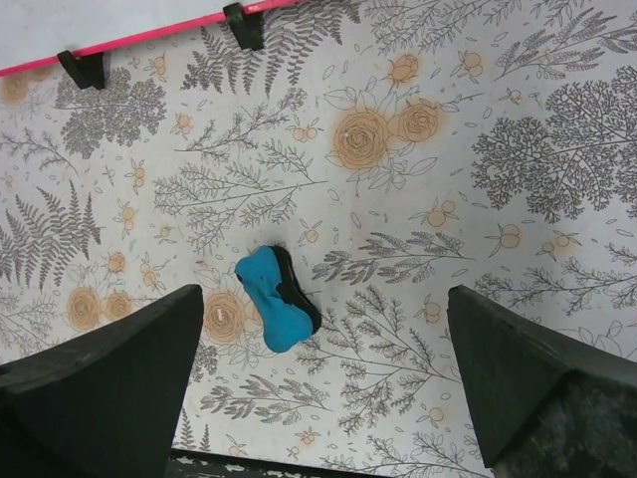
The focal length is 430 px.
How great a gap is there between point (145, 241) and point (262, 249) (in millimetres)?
124

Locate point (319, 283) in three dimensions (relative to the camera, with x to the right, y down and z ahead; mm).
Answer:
(1, 32, 316)

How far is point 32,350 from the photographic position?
1.357ft

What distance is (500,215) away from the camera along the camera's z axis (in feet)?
0.90

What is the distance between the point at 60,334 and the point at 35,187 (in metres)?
0.14

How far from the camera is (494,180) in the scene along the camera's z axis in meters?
0.28

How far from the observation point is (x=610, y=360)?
8.2cm

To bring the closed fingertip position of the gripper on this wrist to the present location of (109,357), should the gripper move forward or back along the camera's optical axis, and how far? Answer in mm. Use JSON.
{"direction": "back", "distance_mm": 62}

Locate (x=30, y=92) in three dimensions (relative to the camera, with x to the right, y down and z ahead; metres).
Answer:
(-0.284, -0.145, 0.429)

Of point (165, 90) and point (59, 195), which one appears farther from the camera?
point (59, 195)

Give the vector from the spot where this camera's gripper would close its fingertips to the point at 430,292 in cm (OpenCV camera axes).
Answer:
(7.3, 1.7, 13.9)

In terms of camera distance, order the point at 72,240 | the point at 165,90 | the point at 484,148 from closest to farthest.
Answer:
the point at 484,148 < the point at 165,90 < the point at 72,240

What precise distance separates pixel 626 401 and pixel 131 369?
93mm

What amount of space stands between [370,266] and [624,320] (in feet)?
0.51

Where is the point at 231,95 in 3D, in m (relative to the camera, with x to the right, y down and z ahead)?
(-0.070, -0.115, 0.348)

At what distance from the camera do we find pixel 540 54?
270 millimetres

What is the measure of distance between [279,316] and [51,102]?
0.32 meters

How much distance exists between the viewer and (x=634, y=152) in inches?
9.87

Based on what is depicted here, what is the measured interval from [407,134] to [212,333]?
0.21 meters

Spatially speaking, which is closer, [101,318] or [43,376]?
[43,376]

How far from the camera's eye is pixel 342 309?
1.014ft

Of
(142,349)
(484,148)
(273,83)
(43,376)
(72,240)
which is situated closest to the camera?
(43,376)

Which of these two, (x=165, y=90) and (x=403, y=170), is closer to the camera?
(x=403, y=170)

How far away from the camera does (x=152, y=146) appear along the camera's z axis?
1.224 feet

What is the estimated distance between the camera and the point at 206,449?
343mm

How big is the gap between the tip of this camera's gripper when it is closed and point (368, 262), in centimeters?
15.8

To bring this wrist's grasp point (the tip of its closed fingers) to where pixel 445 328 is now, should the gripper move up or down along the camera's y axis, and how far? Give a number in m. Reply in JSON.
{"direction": "down", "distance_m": 0.040}
